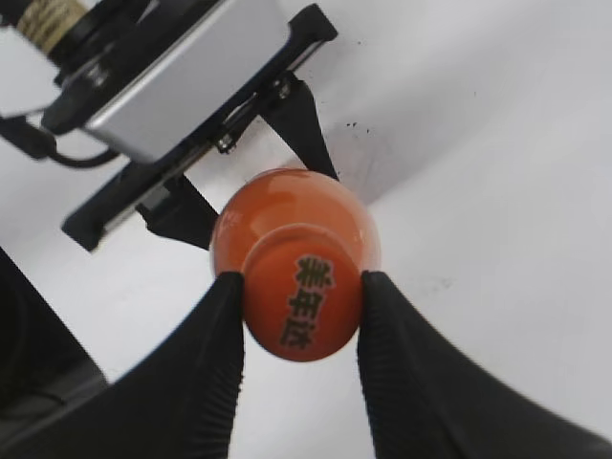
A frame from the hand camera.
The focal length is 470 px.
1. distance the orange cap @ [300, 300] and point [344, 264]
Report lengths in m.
approximately 0.013 m
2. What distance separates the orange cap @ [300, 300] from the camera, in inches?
approximately 4.3 in
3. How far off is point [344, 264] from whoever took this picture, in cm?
approximately 11.0 cm
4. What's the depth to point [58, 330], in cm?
approximately 36.2 cm
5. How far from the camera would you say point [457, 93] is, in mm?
approximately 348 mm
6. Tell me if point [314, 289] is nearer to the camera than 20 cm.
yes
